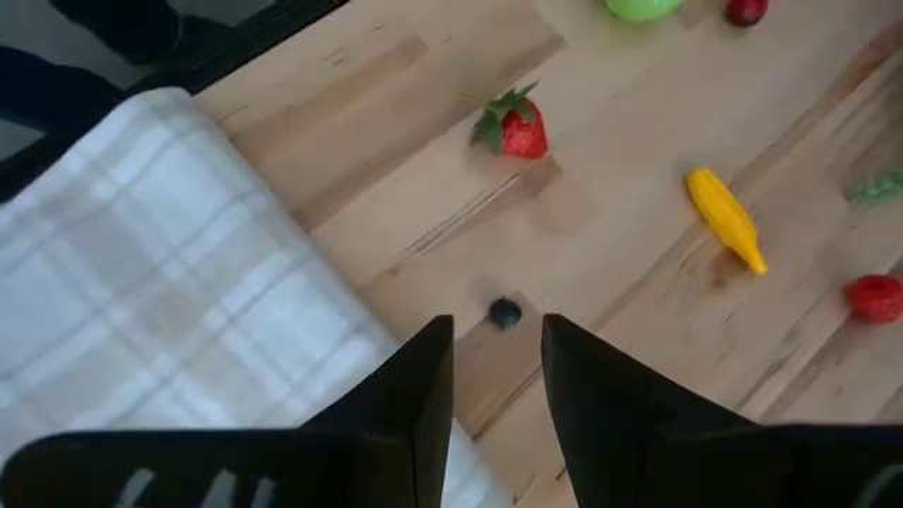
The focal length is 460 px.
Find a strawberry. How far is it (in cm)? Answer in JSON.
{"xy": [510, 127], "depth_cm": 22.2}
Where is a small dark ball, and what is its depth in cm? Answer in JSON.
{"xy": [505, 312], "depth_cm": 22.1}
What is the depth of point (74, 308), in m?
0.186
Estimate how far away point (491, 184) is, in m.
0.243
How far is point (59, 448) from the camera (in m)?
0.035
